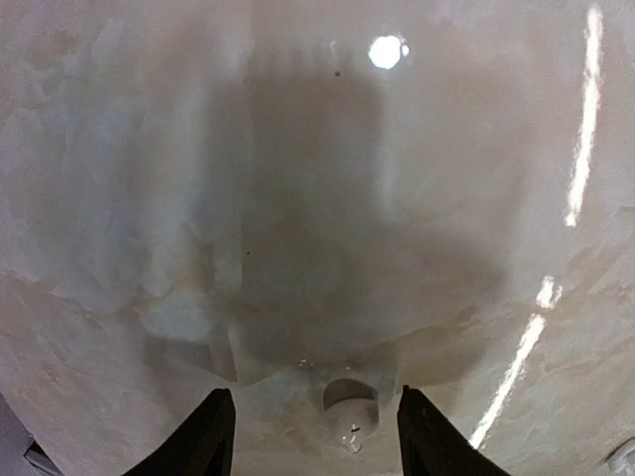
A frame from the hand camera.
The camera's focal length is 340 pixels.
distance camera the spot at pixel x=332, y=444
[A] 182 mm
[B] 70 mm
[C] 43 mm
[D] 113 mm
Answer: [D] 113 mm
I want to know how far the spot at pixel x=138, y=218 is from the camera.
[A] 84 mm
[B] 251 mm
[C] 145 mm
Answer: [A] 84 mm
Would you say the spot at pixel x=483, y=308 sits under 40 mm away from the camera?
[A] Yes
[B] No
Answer: [B] No
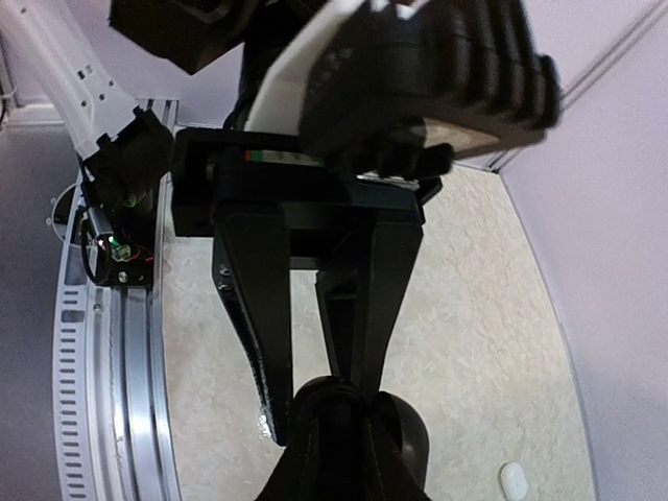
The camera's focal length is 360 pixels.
distance camera the spot at pixel x=53, y=263
[A] 600 mm
[B] 1107 mm
[C] 325 mm
[D] 176 mm
Answer: [C] 325 mm
I want to know how far the spot at pixel x=592, y=88 is from the camera.
[A] 1219 mm
[B] 561 mm
Answer: [B] 561 mm
Would you say the spot at pixel x=312, y=448 sits under 30 mm away from the camera?
[A] No
[B] Yes
Answer: [A] No
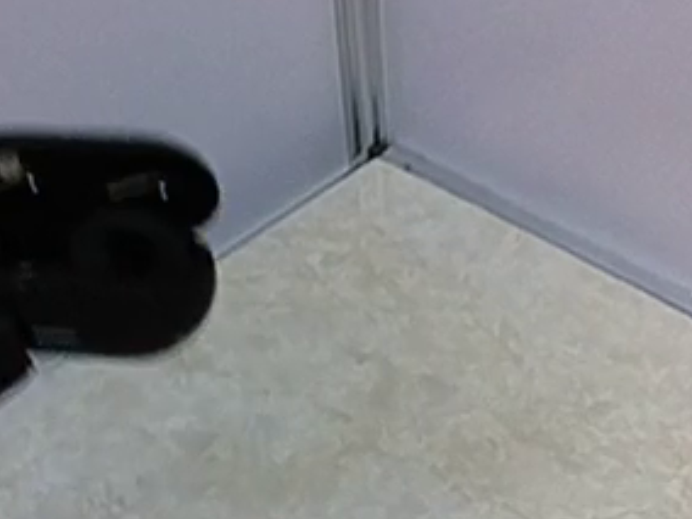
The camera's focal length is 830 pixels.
distance camera the spot at pixel x=98, y=512
[A] 158 mm
[B] 957 mm
[C] 525 mm
[D] 288 mm
Answer: [C] 525 mm
I want to know how far the spot at pixel x=622, y=174 is from the camera.
[A] 298 mm
[B] 440 mm
[C] 956 mm
[D] 649 mm
Answer: [D] 649 mm
Would you say the spot at pixel x=629, y=132 sits under 270 mm away from the camera?
[A] No
[B] Yes
Answer: [A] No
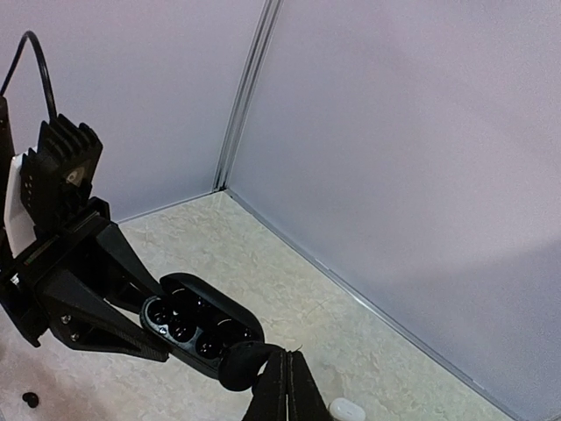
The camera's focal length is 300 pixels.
distance camera the spot at pixel x=306, y=50
[A] 1109 mm
[B] 615 mm
Answer: [B] 615 mm
I want to know how far the spot at pixel x=67, y=274 is from the camera.
[A] 59 mm
[B] 88 mm
[C] 131 mm
Answer: [C] 131 mm
Would you say the spot at pixel x=205, y=47 sits under 1000 mm away from the camera?
[A] No
[B] Yes
Answer: [B] Yes
